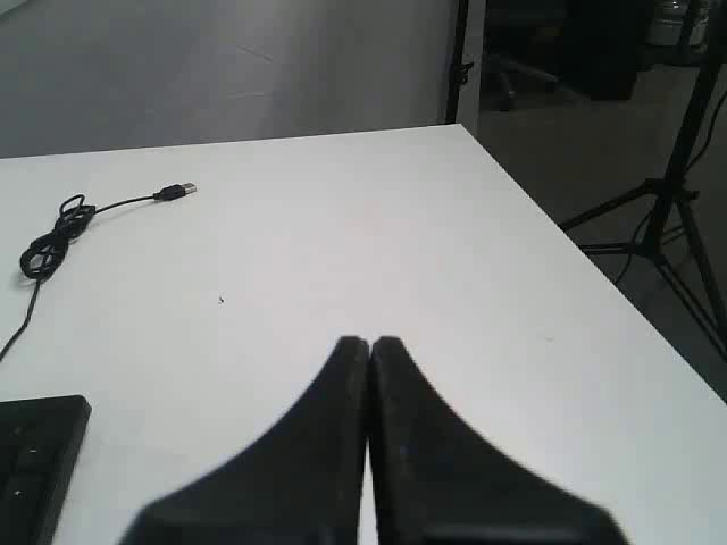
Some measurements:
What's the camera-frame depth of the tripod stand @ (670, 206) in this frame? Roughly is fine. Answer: 1290 mm.
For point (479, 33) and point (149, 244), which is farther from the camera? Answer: Point (479, 33) sits farther back.
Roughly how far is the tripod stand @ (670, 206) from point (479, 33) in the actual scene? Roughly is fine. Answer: Looks like 600 mm.
